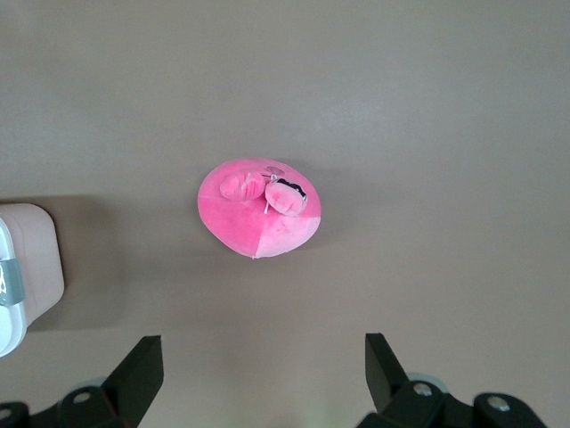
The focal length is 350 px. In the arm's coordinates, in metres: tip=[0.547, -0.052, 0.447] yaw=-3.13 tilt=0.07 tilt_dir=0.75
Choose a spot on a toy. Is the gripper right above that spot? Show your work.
Toy: at (259, 209)
Where the gripper would land: (288, 223)
Error right in the image ~ -0.038 m
Error up in the image ~ 0.019 m
Image right, in the arm's axes = (cos(yaw), sin(yaw)) = (cos(-3.13), sin(-3.13)) = (-1.000, -0.012)
Image up, in the arm's axes = (-sin(yaw), cos(yaw)) = (0.012, -1.000)
Move = error right * image right + error up * image up = -0.038 * (-1.000, -0.012) + 0.019 * (0.012, -1.000) = (0.038, -0.019) m
Target = tip + move = (0.547, -0.052) + (0.038, -0.019) = (0.585, -0.071) m
Length of the move = sqrt(0.038**2 + (-0.019)**2) = 0.042 m
Lined up (within 0.02 m)? 0.042 >= 0.02, so no
